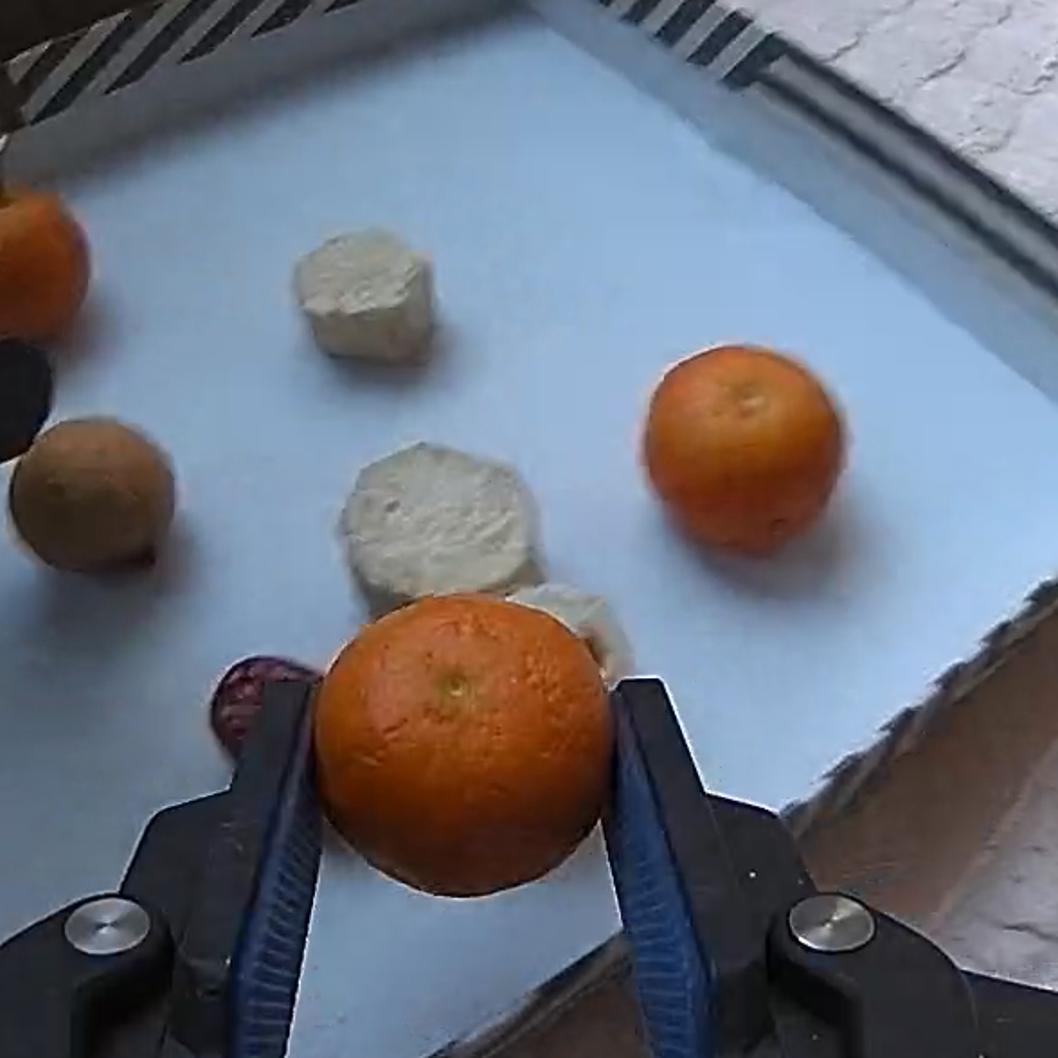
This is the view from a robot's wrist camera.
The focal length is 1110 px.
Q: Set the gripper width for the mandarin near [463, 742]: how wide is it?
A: 3.0 cm
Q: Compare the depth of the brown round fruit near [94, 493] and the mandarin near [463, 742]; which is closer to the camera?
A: The mandarin
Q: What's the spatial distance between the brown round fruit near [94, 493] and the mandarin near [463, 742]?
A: 9.1 cm
